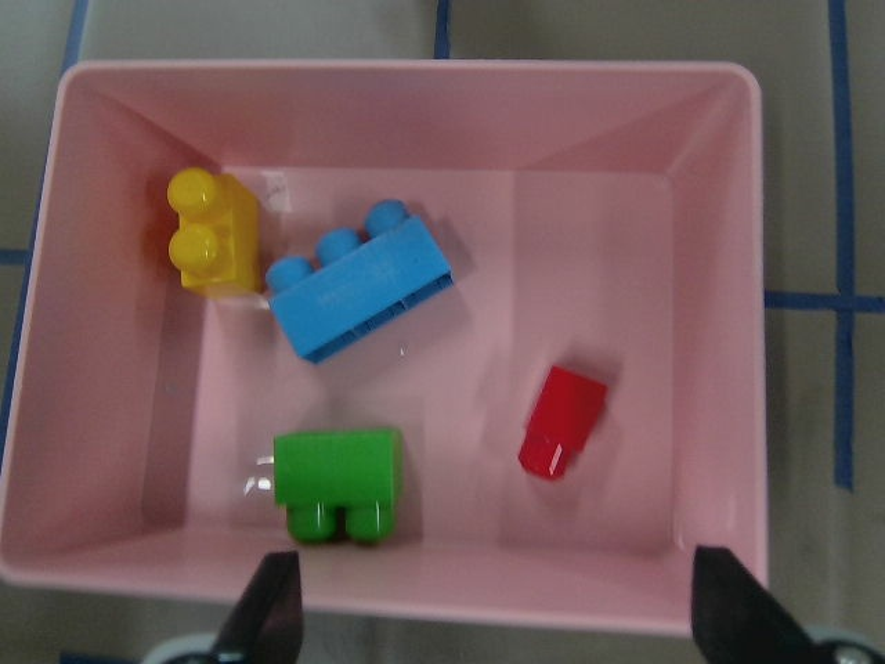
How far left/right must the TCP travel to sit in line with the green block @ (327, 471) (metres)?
left 0.08 m
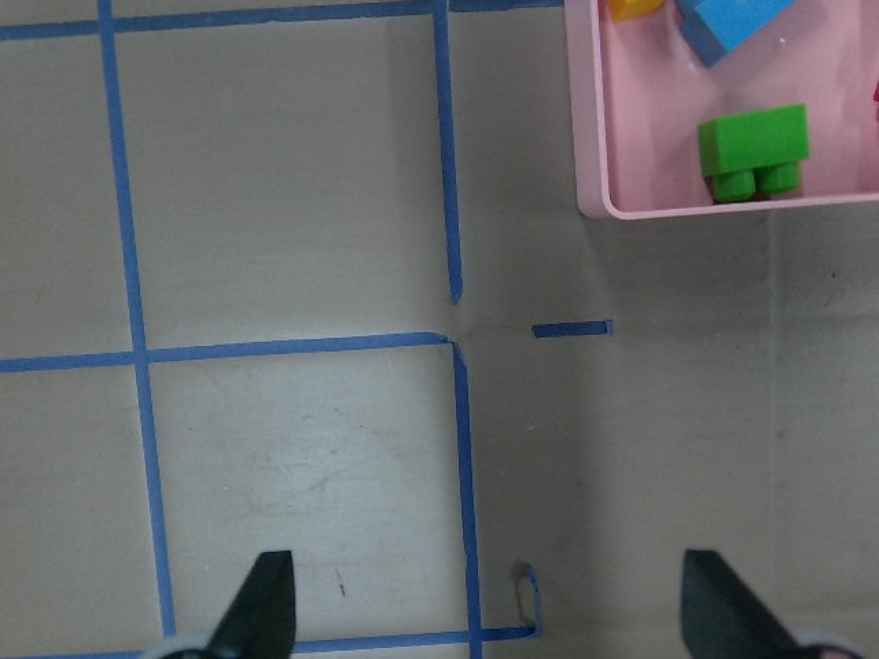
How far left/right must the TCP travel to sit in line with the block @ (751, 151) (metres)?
right 0.20 m
